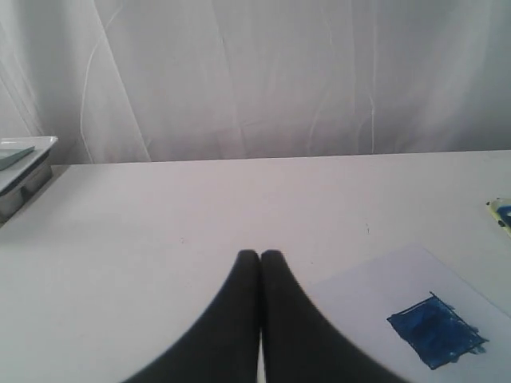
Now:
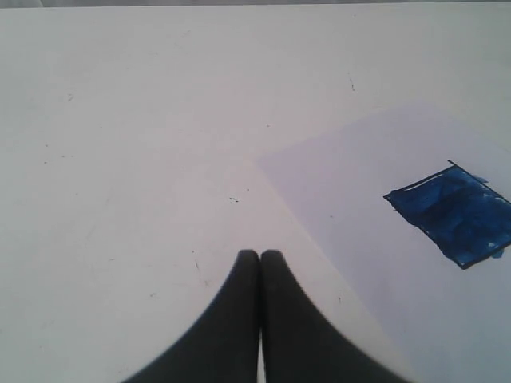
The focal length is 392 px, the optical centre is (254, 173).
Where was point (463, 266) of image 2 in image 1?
[432, 368]
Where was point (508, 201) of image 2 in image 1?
[466, 323]
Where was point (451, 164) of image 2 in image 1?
[432, 295]
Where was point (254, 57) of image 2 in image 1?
[298, 205]
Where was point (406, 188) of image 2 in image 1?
[401, 313]
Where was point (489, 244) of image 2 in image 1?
[450, 353]
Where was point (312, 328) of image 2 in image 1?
on the gripper
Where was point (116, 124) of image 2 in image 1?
[213, 263]
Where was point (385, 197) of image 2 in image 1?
[387, 319]
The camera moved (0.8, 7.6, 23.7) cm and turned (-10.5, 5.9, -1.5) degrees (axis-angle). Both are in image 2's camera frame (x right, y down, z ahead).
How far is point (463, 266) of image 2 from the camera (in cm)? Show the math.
In image 1: (432, 368)
Lens distortion: small
Corrected for the turn = (432, 368) rotated by (10.5, -5.9, 1.5) degrees = (371, 283)
Disparity in x = 371 - 463 = -92 px
Pixels from centre = 371 - 254 = 117 px
Depth = (focal length · move right - pixels from centre · move ahead) / disparity = (392 · 0.8 - 117 · 23.7) / (-92) = (313.6 - 2772.9) / (-92) = -2459.3 / (-92) = 26.7 cm
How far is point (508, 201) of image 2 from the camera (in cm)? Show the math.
In image 1: (466, 323)
Lens distortion: small
Corrected for the turn = (466, 323) rotated by (10.5, -5.9, 1.5) degrees = (405, 245)
Disparity in x = 405 - 508 = -103 px
Pixels from centre = 405 - 254 = 151 px
Depth = (focal length · move right - pixels from centre · move ahead) / disparity = (392 · 0.8 - 151 · 23.7) / (-103) = (313.6 - 3578.7) / (-103) = -3265.1 / (-103) = 31.7 cm
